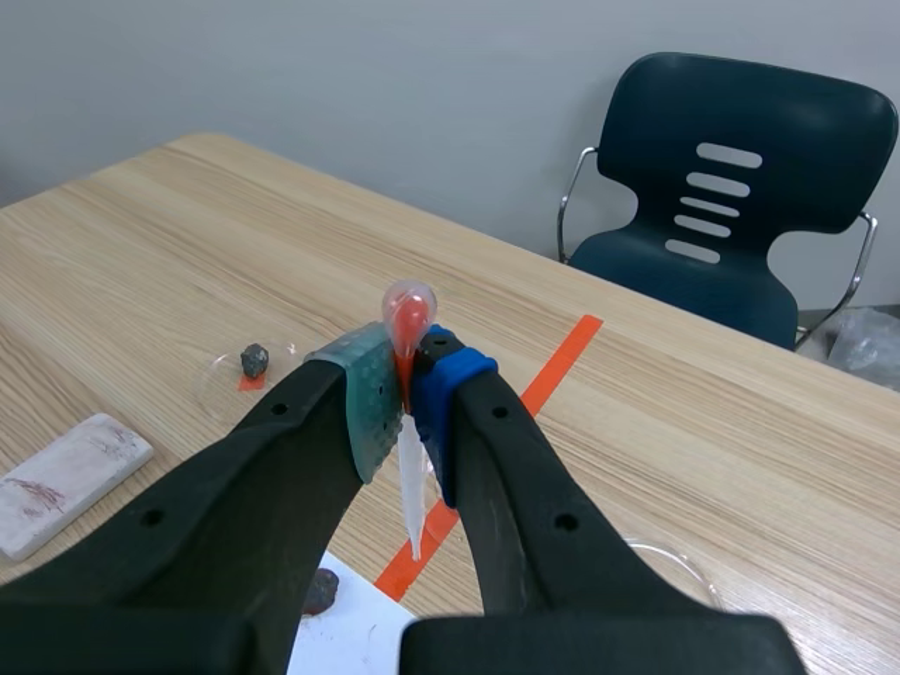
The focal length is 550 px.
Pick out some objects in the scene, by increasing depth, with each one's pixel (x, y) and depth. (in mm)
- dark rock: [321, 595], 328 mm
- red tape strip: [401, 573], 352 mm
- white rectangular block: [52, 488], 376 mm
- clear glass dish: [221, 391], 458 mm
- dark rock: [255, 357], 467 mm
- dark green chair: [723, 159], 971 mm
- clear plastic bag: [866, 345], 1383 mm

